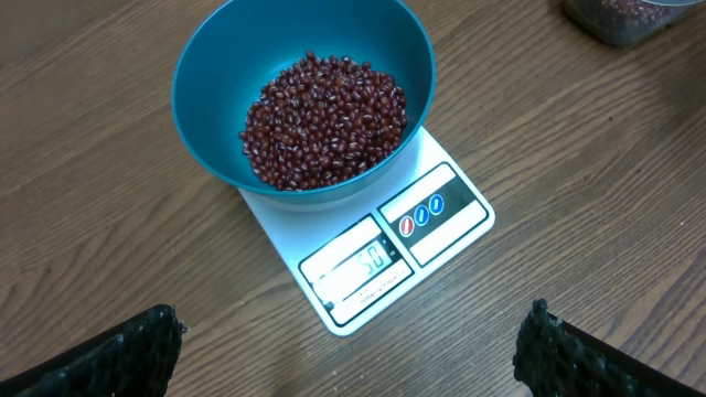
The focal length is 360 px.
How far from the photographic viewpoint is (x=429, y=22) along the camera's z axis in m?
0.360

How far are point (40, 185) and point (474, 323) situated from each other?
40.2 cm

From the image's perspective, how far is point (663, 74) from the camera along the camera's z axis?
0.317 metres

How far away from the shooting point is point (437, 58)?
0.343 metres

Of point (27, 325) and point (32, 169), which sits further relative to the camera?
point (32, 169)

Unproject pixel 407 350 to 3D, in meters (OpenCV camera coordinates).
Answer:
(0.039, 0.108, 0.257)

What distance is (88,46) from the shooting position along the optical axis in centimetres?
38.9

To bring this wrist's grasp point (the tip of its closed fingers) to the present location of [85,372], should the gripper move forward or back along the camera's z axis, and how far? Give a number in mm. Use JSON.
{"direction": "back", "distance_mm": 32}

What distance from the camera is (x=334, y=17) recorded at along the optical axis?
27.3cm

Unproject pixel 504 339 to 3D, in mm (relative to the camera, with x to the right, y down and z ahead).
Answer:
(108, 100, 255)

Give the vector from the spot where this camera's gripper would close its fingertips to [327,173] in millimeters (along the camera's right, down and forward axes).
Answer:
(-18, -52, 157)

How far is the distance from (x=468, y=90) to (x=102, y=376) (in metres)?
0.330

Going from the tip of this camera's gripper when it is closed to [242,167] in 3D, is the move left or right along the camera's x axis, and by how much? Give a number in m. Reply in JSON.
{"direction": "left", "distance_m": 0.081}

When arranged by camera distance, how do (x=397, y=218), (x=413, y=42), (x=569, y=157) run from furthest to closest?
(x=569, y=157) > (x=397, y=218) > (x=413, y=42)

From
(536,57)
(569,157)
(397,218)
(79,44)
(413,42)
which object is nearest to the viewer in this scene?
(413,42)

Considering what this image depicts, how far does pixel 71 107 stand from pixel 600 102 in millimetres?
509

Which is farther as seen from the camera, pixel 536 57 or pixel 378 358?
pixel 536 57

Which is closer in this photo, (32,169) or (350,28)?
(350,28)

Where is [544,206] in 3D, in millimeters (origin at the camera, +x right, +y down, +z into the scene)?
(152, 6, 285)

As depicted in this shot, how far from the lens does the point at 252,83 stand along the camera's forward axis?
289 mm

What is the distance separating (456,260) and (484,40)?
0.220 m

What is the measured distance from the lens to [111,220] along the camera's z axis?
0.313 metres

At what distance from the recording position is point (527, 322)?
94 millimetres

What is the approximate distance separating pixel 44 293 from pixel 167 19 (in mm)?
300

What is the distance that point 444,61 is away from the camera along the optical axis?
34.2 centimetres

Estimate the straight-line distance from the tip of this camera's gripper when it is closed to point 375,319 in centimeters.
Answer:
18.0

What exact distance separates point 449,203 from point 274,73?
0.178m
